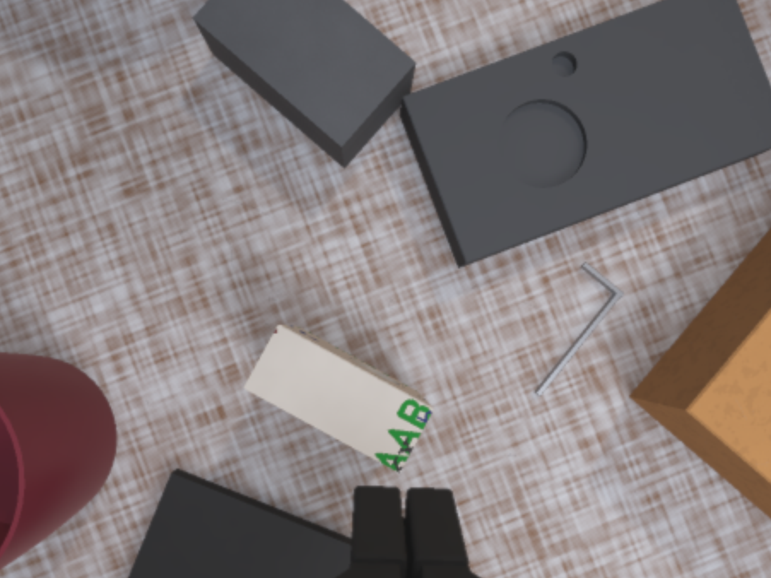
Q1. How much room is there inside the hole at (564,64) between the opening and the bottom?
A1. ~4 mm

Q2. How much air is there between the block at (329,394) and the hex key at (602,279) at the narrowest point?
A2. ~52 mm

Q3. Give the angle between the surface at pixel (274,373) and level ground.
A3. ~0°

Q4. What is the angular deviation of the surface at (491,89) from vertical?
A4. ~90°

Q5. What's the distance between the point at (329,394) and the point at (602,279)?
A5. ~138 mm

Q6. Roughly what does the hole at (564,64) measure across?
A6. ~11 mm

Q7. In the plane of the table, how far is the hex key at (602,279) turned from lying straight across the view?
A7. ~51°

